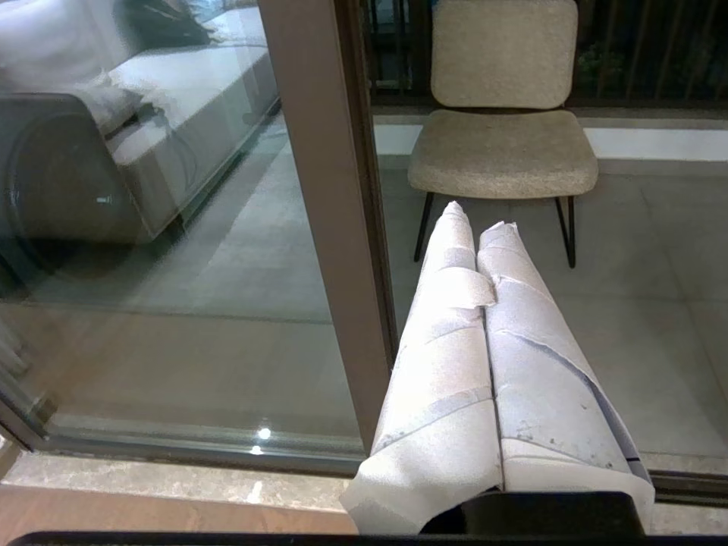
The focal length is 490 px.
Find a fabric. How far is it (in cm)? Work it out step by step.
Pixel: (494, 156)
Edge pixels: (412, 153), (594, 155)
Size in the image = √((594 − 412)² + (155 − 153)²) = 182 px
Physical size ≈ 58.6 cm
Distance = focal length × physical size / size in the image = 490 × 58.6 / 182 = 157.8 cm
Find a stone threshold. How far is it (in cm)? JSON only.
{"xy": [598, 118], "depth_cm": 199.2}
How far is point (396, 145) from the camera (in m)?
2.123
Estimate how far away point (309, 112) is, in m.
0.548
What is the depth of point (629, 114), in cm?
200.0
